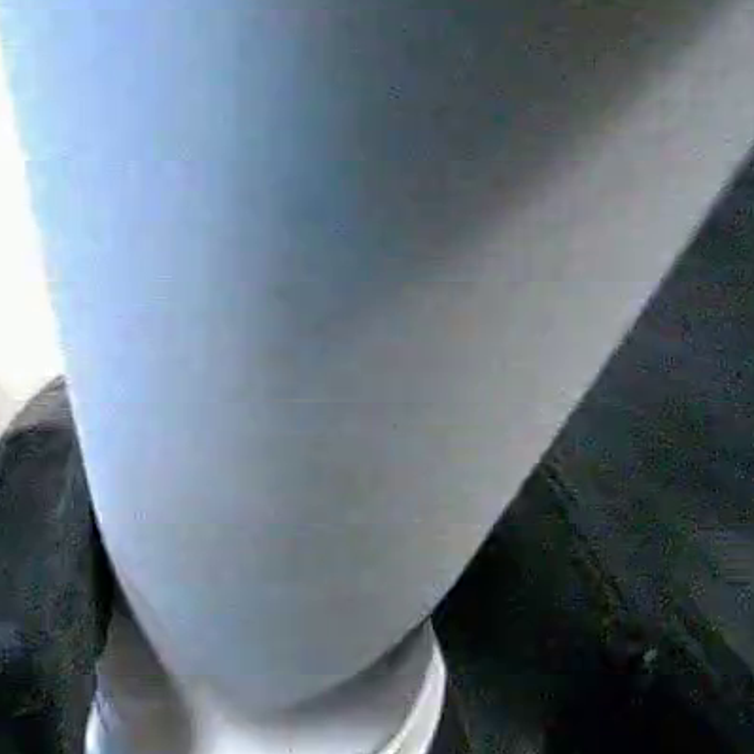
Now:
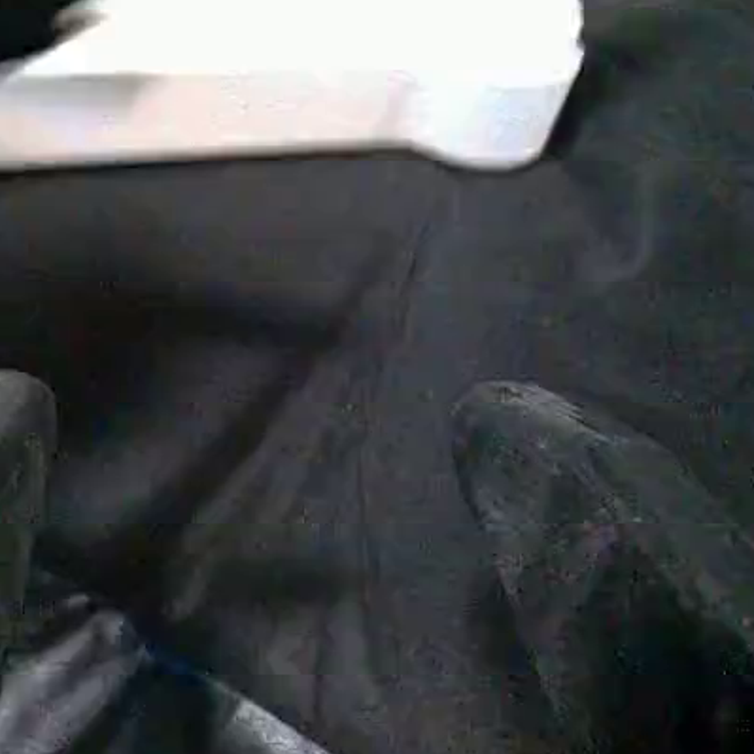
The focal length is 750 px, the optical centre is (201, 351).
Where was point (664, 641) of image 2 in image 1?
on the gripper
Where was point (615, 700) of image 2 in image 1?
on the gripper
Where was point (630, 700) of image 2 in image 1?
on the gripper
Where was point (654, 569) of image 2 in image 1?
on the gripper
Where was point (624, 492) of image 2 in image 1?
on the gripper
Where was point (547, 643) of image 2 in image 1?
on the gripper
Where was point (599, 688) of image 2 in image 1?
on the gripper
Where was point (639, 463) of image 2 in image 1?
on the gripper
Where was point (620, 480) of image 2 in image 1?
on the gripper
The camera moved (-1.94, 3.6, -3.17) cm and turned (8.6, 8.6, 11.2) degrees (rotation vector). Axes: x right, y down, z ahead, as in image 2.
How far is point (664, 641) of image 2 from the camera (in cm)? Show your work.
Match in image 1: it moves with the camera, so can't triangulate
Depth ≈ 6.5 cm
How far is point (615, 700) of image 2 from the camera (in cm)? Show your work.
Match in image 1: it moves with the camera, so can't triangulate
Depth ≈ 7.2 cm
